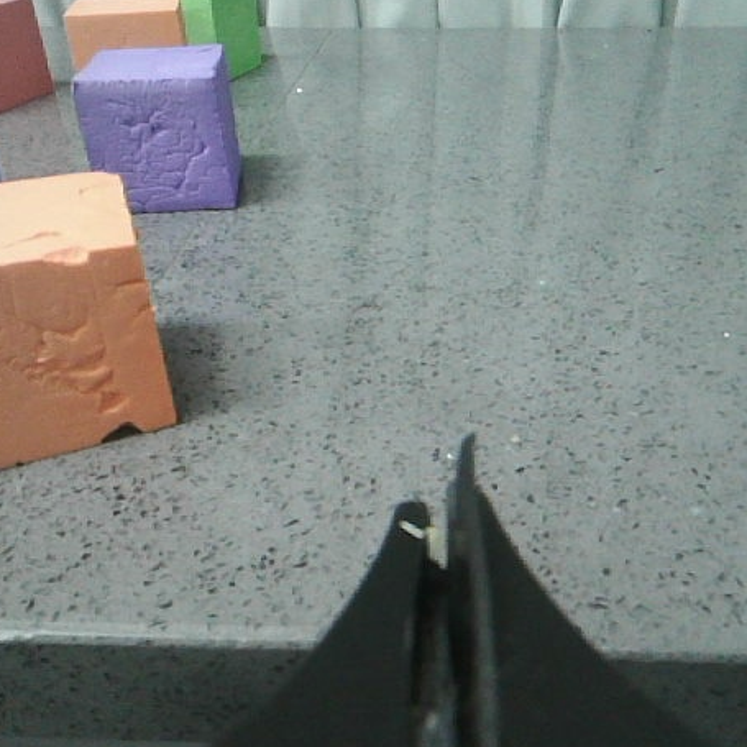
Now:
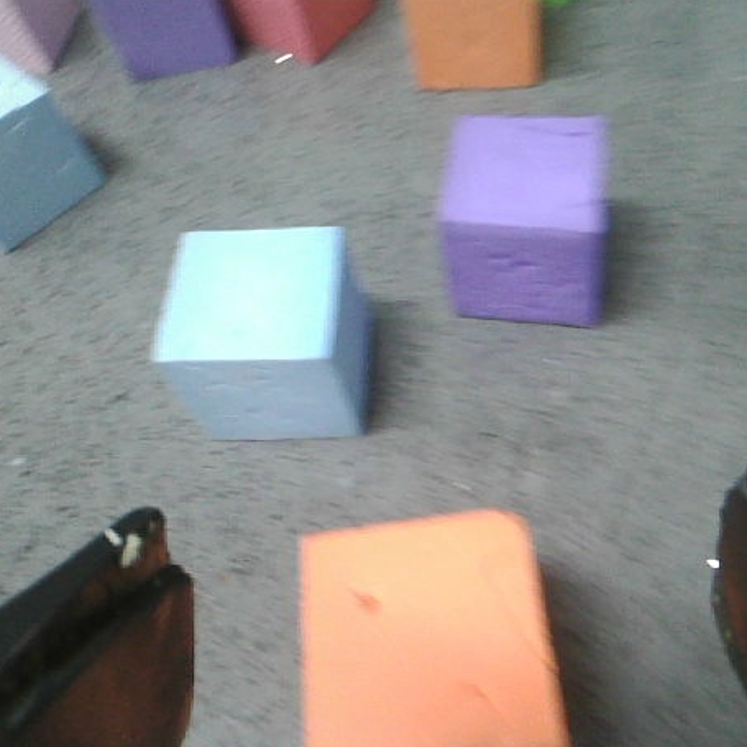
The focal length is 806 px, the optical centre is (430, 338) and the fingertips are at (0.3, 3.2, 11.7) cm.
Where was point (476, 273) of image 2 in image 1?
[117, 148]
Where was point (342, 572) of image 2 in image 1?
out of view
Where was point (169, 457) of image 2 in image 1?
out of view
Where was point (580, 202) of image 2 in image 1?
[199, 69]
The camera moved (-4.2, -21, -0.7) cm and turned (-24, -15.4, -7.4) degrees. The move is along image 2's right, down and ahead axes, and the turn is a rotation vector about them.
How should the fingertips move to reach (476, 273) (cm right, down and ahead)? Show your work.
Same point in image 1: (117, 148)
Lens distortion: small
Without the rotation = (117, 148) rotated by (24, 15.4, 7.4) degrees = (364, -280)
Shift in y = -280 - 273 = -553 px
Pixels from centre = -280 - 338 = -618 px
Depth = (focal length · move down - pixels from centre · move ahead) / shift = (806 · (-21) - (-618) · (-0.7)) / (-553) = (-16926 - 432.6) / (-553) = -17358.6 / (-553) = 31.4 cm
Right of the camera = (x - centre x) · depth / focal length = (476 - 430) · 31.4 / 806 = 1.8 cm
Down from the camera = (y - centre y) · depth / focal length = (273 - 338) · 31.4 / 806 = -2.5 cm
From the fingertips = (right, down, depth) - fingertips = (1.8, -2.5, 31.4) - (0.3, 3.2, 11.7) = (1.5, -5.7, 19.7) cm
Would closing now pinch that exact spot? no
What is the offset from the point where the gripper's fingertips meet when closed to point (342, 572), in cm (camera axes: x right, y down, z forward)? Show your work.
Same point in image 1: out of view, so can't triangulate
Estimated depth ≈ 22.3 cm
Right of the camera = (x - centre x) · depth / focal length = (342 - 430) · 22.3 / 806 = -2.4 cm
Down from the camera = (y - centre y) · depth / focal length = (572 - 338) · 22.3 / 806 = 6.5 cm
From the fingertips = (right, down, depth) - fingertips = (-2.4, 6.5, 22.3) - (0.3, 3.2, 11.7) = (-2.7, 3.3, 10.6) cm
Would closing now pinch that exact spot? no
